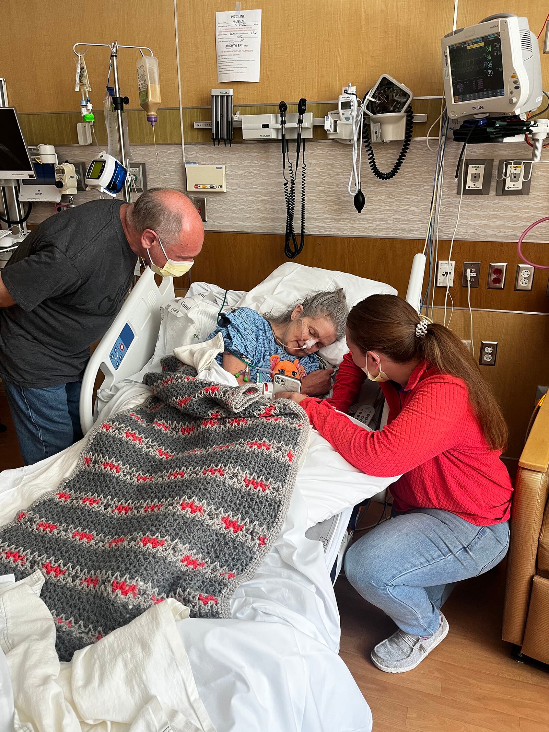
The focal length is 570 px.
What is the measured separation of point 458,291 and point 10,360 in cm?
202

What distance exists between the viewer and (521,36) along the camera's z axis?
207 cm

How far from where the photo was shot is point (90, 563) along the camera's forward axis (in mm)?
1269

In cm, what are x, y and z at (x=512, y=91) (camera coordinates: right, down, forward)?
(88, -101, 209)

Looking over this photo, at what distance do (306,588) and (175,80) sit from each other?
8.77 feet

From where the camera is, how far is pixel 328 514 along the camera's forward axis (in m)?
1.50

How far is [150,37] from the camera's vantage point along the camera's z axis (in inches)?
116

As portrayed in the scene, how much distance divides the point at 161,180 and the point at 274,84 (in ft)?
2.65

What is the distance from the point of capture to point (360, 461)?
5.03 feet

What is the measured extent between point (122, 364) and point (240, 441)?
84 centimetres

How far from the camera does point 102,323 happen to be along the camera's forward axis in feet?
6.90

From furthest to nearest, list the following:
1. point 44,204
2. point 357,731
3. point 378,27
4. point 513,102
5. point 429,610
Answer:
point 44,204
point 378,27
point 513,102
point 429,610
point 357,731

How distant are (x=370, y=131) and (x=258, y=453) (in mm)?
1879

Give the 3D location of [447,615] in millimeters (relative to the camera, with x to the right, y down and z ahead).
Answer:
(614, 884, 2008)

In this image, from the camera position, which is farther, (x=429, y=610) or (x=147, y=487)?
(x=429, y=610)

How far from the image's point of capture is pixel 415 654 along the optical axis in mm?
1777

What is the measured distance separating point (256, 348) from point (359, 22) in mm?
1633

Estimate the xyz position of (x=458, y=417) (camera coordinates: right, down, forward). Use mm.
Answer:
(509, 143, 1566)

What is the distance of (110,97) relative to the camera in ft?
9.41

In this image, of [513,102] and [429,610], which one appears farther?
[513,102]

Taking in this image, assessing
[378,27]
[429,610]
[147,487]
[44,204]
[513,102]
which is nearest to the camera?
[147,487]

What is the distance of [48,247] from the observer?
71.4 inches

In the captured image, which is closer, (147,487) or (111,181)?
(147,487)
